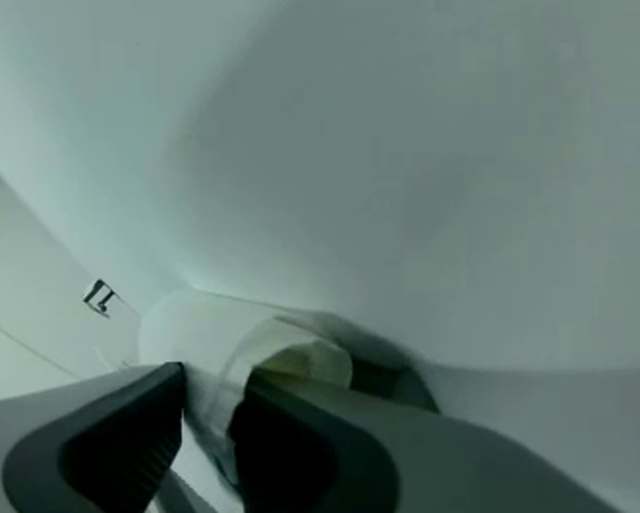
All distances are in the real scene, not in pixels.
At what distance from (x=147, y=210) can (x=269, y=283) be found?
0.240ft

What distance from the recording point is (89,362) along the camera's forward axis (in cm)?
159.4

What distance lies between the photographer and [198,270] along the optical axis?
0.514 ft

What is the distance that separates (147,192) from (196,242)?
0.111ft

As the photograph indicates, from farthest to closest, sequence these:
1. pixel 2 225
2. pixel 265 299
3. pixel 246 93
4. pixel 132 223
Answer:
pixel 2 225 → pixel 132 223 → pixel 265 299 → pixel 246 93

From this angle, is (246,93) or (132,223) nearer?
(246,93)

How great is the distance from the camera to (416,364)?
0.409 ft

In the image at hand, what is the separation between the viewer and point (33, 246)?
132.1 centimetres

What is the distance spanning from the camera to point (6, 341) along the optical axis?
47.02 inches

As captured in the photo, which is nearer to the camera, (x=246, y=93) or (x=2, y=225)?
(x=246, y=93)

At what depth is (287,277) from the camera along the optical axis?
114mm

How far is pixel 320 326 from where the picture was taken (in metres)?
0.134

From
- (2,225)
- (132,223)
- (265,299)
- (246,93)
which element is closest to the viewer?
(246,93)

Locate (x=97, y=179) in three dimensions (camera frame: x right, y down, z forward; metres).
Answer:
(-0.128, -0.045, 0.133)

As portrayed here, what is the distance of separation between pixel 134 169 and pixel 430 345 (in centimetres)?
13.0

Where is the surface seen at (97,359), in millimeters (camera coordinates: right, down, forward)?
(-1509, 799, 1632)

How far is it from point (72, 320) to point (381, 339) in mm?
2223

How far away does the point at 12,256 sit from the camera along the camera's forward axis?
4.008ft

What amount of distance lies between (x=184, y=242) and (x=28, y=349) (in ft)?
7.481

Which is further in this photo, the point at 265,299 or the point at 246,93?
the point at 265,299

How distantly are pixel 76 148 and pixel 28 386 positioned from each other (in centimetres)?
238.1

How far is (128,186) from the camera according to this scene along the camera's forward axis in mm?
120

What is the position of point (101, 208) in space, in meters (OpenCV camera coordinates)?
(-0.159, -0.034, 0.172)
